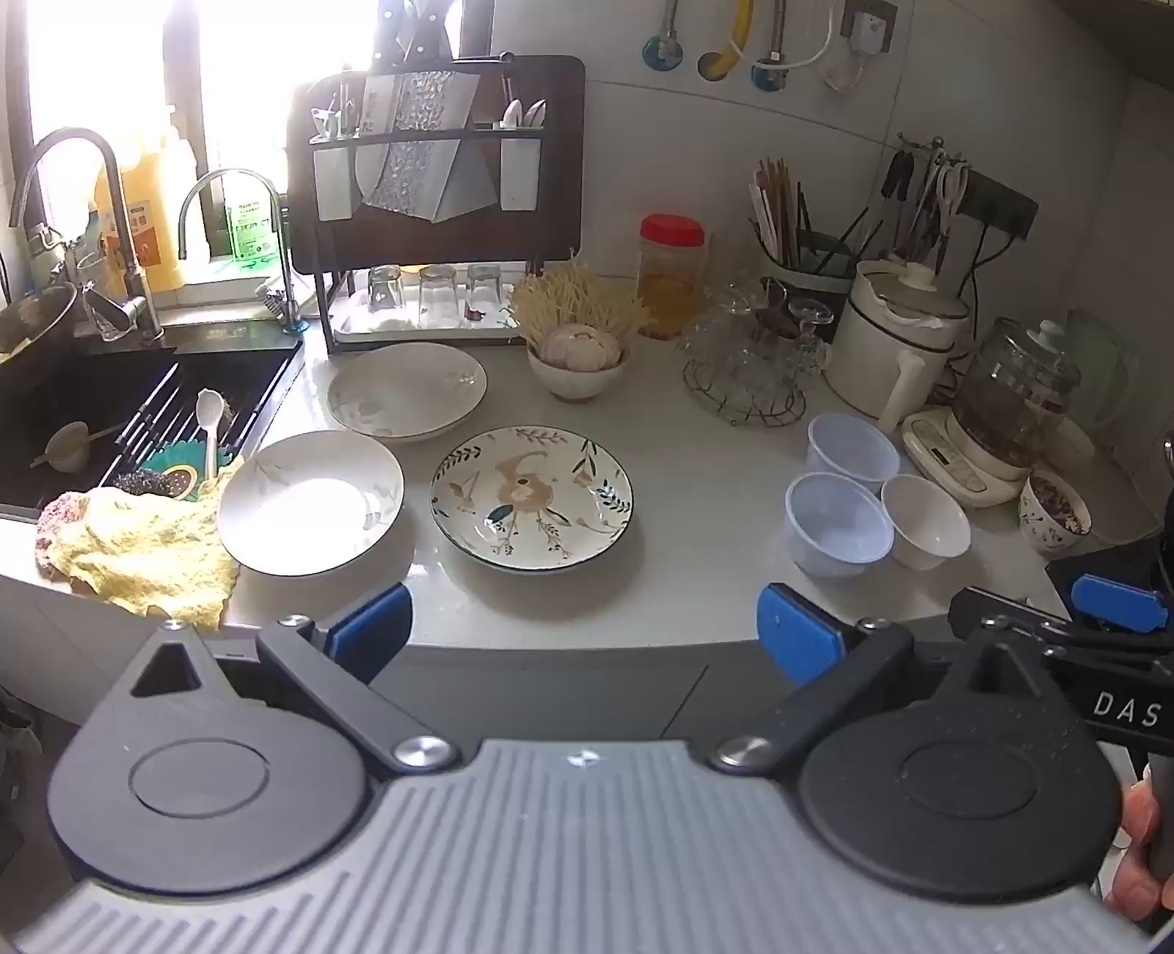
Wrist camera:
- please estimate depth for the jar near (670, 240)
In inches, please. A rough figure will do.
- 28 inches
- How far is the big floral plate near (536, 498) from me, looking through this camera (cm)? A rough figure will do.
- 52 centimeters
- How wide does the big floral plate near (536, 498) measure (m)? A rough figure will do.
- 0.18 meters
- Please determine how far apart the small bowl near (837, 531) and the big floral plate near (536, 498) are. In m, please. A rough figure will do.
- 0.31 meters
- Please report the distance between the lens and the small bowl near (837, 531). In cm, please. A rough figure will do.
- 54 centimeters
